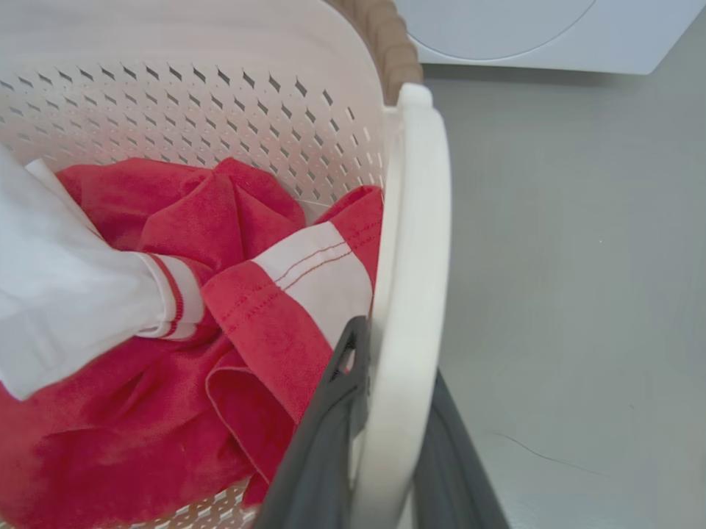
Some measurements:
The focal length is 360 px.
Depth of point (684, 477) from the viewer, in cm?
18.2 cm
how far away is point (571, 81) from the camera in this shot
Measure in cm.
27.6 cm
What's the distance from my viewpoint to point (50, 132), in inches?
8.9 in
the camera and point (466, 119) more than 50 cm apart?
no
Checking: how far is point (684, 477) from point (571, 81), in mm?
279 mm
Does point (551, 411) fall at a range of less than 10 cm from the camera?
no
